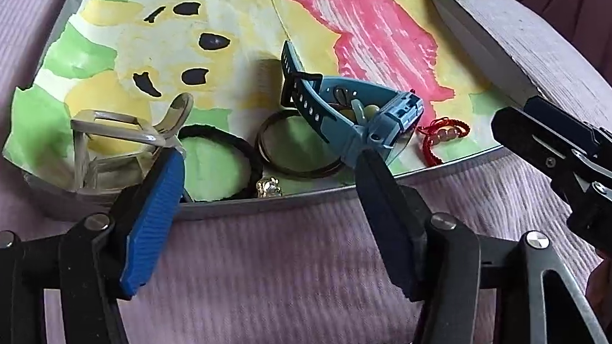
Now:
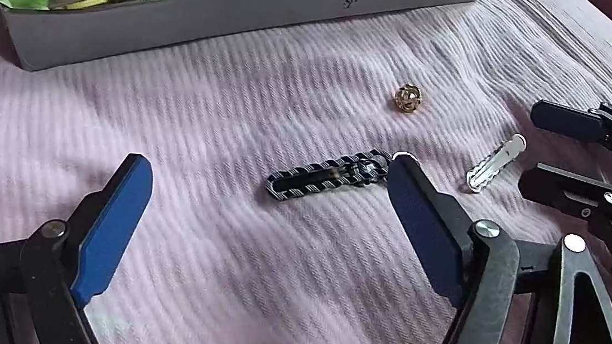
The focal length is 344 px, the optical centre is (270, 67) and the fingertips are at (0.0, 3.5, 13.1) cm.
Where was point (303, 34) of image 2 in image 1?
[348, 215]
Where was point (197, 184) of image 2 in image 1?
out of view
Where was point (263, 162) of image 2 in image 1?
out of view
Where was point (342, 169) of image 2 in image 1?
out of view
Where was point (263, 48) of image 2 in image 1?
[304, 231]
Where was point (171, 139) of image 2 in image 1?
[199, 315]
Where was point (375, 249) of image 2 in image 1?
out of view
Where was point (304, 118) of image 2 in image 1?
[331, 305]
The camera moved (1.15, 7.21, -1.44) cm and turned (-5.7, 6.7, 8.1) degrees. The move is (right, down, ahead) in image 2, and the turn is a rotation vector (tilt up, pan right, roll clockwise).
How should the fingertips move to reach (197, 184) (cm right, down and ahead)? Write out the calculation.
Match in image 1: out of view, so can't triangulate
Estimated depth ≈ 13.4 cm
Right of the camera ≈ -3.0 cm
Down from the camera ≈ 4.8 cm
From the fingertips = (right, down, depth) − fingertips = (-3.0, 4.8, 13.4) − (0.0, 3.5, 13.1) = (-3.0, 1.3, 0.3) cm
Would the fingertips close on that exact spot? maybe
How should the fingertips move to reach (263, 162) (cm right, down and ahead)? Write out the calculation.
Match in image 1: out of view, so can't triangulate
Estimated depth ≈ 14.6 cm
Right of the camera = (x − centre x) × depth / focal length = (263 − 270) × 14.6 / 344 = -0.3 cm
Down from the camera = (y − centre y) × depth / focal length = (162 − 67) × 14.6 / 344 = 4.0 cm
From the fingertips = (right, down, depth) − fingertips = (-0.3, 4.0, 14.6) − (0.0, 3.5, 13.1) = (-0.3, 0.5, 1.5) cm
Would the fingertips close on that exact spot? maybe
